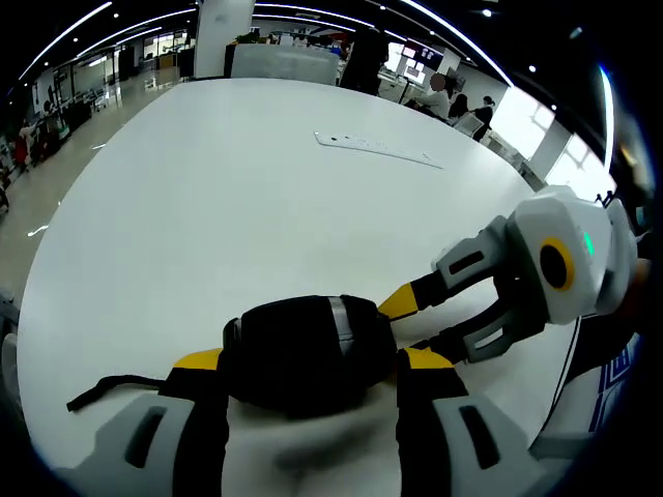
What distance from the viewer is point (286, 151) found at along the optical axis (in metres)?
0.300

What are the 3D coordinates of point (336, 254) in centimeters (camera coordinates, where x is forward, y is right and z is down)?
(21.2, 1.0, -0.5)

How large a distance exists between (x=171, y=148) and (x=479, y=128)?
3979mm

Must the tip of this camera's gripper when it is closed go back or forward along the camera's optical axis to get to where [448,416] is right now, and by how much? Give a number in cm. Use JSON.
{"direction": "back", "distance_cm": 6.7}

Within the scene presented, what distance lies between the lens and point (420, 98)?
2282 millimetres

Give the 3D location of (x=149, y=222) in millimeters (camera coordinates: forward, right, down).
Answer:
(174, -183, -39)

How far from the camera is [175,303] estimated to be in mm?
143

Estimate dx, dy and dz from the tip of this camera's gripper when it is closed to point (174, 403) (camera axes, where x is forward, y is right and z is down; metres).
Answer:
(-0.065, -0.055, -0.009)

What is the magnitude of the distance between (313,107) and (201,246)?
48.6 centimetres

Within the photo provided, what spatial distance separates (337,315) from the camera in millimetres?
87

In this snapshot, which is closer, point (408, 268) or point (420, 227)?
point (408, 268)

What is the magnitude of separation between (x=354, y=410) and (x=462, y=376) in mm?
120

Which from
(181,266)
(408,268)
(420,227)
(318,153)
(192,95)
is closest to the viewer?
(181,266)

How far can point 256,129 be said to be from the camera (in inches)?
12.81

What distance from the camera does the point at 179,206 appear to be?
19.5 cm

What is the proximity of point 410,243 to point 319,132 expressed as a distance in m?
0.279

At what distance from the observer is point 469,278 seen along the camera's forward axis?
0.133 metres

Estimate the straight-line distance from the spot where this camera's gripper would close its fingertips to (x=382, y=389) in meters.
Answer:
0.069

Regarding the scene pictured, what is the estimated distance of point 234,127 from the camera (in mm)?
317

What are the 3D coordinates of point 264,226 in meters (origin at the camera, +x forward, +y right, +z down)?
(0.209, -0.060, -0.033)

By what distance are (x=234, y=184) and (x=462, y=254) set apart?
24.1cm

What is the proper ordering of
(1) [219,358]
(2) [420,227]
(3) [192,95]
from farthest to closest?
(3) [192,95], (2) [420,227], (1) [219,358]

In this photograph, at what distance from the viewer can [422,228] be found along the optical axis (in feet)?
0.904

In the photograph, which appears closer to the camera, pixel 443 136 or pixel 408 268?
pixel 408 268

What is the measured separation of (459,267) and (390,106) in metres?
0.929

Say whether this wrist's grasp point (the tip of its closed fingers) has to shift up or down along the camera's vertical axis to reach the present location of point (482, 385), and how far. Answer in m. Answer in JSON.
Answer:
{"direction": "down", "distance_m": 0.078}

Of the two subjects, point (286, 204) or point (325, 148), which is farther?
point (325, 148)
